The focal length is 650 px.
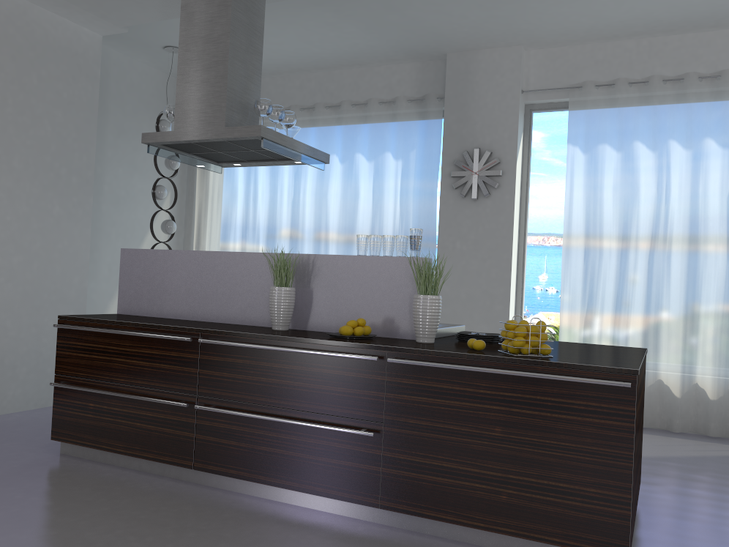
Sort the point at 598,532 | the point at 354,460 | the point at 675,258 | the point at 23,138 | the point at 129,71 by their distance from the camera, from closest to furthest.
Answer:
the point at 598,532, the point at 354,460, the point at 23,138, the point at 675,258, the point at 129,71

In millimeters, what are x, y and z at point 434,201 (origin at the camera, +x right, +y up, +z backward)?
(710, 736, -6593)

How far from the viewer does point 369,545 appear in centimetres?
284

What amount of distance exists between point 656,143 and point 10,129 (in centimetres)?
532

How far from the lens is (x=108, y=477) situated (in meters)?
3.60

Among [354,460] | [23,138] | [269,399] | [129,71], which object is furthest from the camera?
[129,71]

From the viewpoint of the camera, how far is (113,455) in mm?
3826

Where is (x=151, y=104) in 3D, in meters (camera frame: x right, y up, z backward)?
(-2.44, 1.94, -7.46)

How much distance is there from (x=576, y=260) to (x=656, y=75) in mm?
1763

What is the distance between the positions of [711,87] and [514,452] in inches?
172

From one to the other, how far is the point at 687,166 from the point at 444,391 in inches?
153

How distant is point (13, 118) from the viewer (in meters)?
4.97

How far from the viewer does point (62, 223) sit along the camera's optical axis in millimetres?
5407

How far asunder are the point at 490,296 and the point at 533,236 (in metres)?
0.75

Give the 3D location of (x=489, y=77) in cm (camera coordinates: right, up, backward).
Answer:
(122, 190, -632)

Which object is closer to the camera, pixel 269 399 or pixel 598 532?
pixel 598 532

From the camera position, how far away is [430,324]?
10.8 ft

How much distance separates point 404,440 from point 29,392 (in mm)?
3604

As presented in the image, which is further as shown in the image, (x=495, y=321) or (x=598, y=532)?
(x=495, y=321)

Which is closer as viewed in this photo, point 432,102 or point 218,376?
point 218,376

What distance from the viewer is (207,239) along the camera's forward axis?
7.81 m

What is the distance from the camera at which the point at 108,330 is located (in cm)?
374

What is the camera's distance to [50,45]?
17.2 feet
